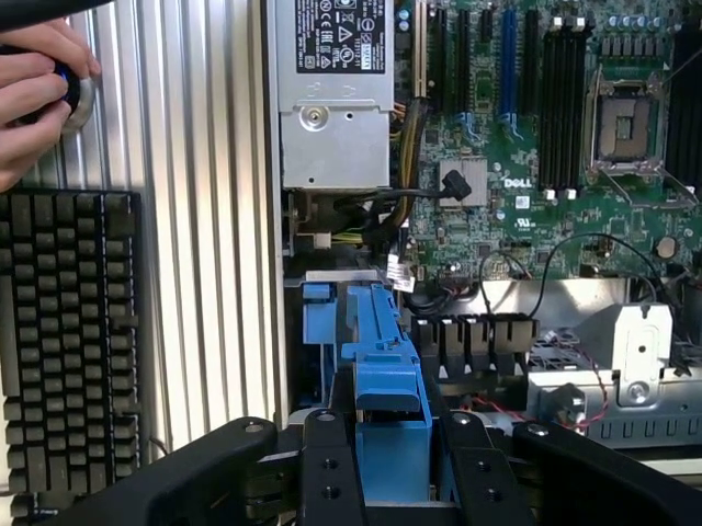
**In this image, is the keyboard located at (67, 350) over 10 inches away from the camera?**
Yep.

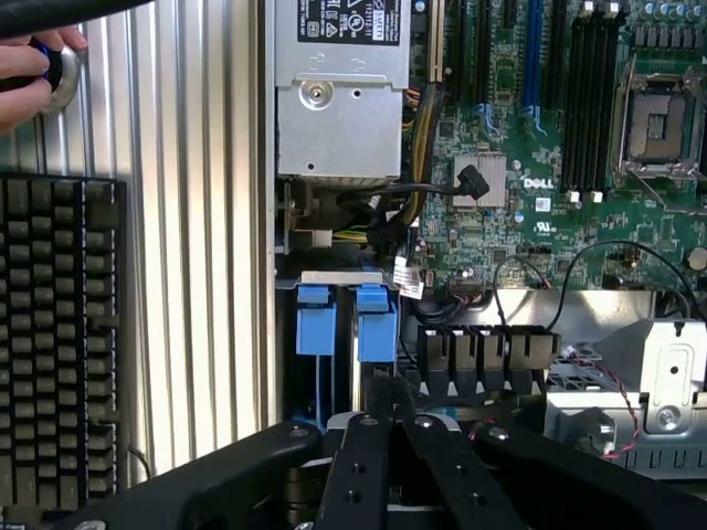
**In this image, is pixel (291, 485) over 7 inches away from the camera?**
Nope.

